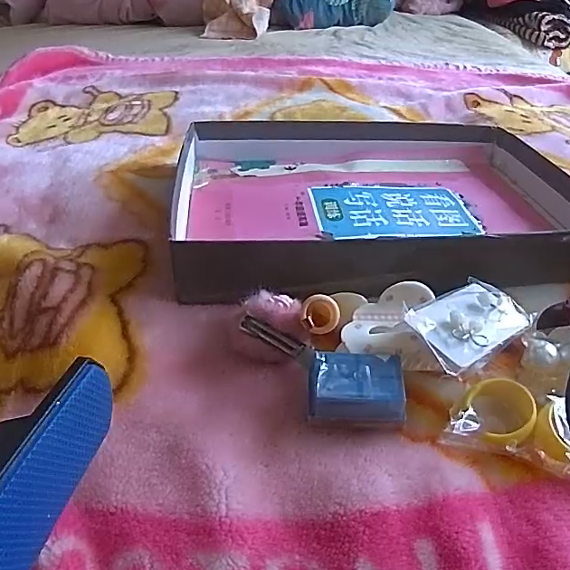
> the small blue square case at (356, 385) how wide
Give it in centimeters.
4.4 cm
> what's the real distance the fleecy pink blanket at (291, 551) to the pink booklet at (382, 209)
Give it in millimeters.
278 mm
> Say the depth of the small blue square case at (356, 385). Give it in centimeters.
23.9 cm
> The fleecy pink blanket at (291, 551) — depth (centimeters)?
18.8 cm
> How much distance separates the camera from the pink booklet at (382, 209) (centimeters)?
42.6 cm
